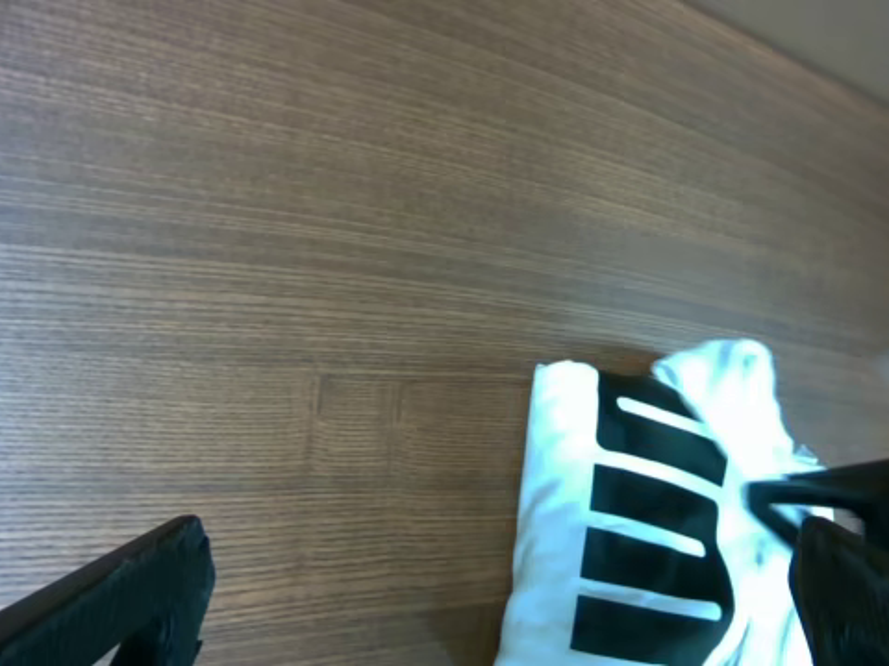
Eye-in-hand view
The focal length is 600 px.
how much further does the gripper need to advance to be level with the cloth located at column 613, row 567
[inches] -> 5.2 inches
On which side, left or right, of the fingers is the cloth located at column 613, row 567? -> right
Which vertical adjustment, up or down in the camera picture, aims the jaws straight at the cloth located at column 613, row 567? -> down
